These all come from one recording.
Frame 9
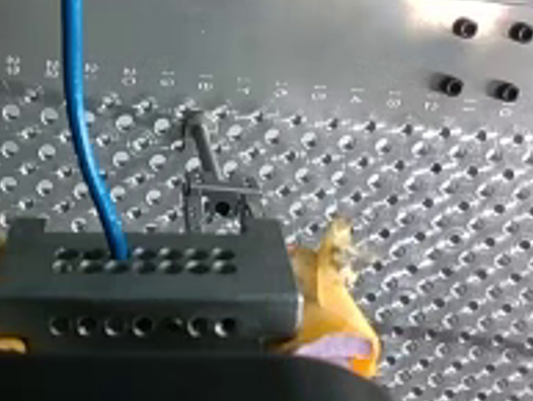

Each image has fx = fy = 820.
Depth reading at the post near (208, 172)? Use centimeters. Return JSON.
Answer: {"value_cm": 37.0}
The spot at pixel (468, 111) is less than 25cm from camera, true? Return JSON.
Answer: {"value": false}
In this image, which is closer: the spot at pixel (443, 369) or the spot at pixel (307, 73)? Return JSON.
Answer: {"value": "spot at pixel (307, 73)"}
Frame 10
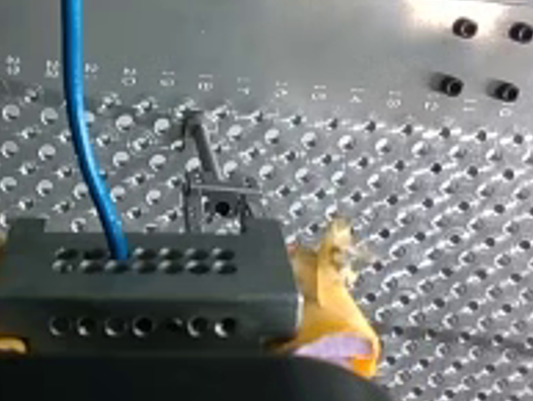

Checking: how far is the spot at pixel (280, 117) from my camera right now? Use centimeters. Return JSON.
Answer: {"value_cm": 44.6}
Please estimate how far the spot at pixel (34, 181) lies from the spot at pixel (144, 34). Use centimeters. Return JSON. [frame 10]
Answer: {"value_cm": 9.9}
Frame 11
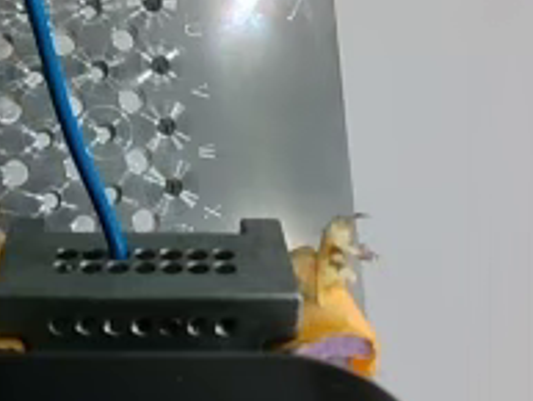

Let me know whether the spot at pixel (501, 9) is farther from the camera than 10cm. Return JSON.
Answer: {"value": true}
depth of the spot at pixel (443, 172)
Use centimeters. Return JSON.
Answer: {"value_cm": 30.4}
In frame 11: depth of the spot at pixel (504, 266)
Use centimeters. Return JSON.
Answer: {"value_cm": 31.3}
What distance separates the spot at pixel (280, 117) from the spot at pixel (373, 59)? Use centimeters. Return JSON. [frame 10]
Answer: {"value_cm": 5.6}
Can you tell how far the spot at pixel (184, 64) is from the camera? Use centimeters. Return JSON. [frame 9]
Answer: {"value_cm": 42.7}
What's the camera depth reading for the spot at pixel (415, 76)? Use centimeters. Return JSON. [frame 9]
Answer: {"value_cm": 44.9}
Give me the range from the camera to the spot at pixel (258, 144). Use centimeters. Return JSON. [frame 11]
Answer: {"value_cm": 27.8}
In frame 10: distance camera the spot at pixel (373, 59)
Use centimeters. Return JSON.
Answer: {"value_cm": 44.3}
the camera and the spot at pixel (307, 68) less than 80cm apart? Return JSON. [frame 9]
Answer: {"value": true}
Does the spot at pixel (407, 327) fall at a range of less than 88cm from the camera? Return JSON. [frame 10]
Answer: {"value": true}
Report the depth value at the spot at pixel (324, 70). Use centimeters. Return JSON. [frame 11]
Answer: {"value_cm": 28.6}
